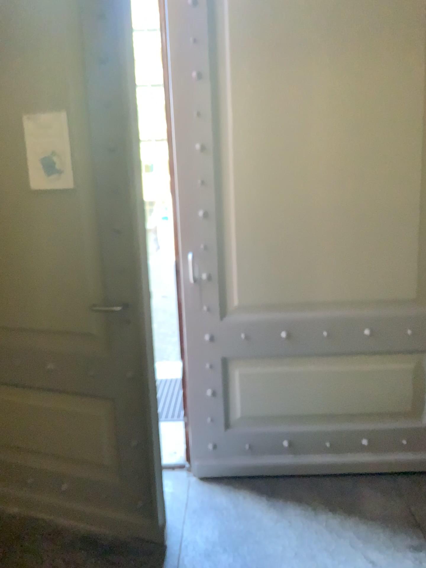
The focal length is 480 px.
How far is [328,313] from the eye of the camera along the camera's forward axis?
7.66 ft

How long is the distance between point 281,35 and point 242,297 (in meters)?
1.19

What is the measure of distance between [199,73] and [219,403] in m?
1.59

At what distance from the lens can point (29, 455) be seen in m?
2.28

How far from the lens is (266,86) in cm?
214

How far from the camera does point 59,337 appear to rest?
208 centimetres

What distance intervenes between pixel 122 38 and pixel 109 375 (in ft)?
4.27

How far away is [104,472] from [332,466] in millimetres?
1148

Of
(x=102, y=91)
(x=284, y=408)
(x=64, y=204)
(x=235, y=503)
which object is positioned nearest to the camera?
(x=102, y=91)

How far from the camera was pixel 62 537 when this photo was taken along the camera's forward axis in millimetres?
2117

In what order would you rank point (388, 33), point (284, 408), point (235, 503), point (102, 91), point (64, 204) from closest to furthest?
point (102, 91) < point (64, 204) < point (388, 33) < point (235, 503) < point (284, 408)

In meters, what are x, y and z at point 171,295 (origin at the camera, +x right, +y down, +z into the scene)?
(-0.20, 0.09, 2.36)

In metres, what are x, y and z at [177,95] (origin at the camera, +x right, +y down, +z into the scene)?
(-0.15, -0.82, 2.15)

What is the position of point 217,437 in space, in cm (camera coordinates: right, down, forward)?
(3, 83, 249)

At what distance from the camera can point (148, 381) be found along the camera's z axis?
6.30 ft

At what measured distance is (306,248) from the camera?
90.0 inches

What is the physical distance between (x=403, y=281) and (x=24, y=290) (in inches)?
69.0

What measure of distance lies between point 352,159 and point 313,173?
0.19 meters

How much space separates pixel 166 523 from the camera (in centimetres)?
216

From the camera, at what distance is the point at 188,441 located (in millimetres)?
2539

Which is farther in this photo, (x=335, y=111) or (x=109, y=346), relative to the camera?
(x=335, y=111)

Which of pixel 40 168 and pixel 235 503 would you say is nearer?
pixel 40 168

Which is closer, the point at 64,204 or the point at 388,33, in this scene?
the point at 64,204
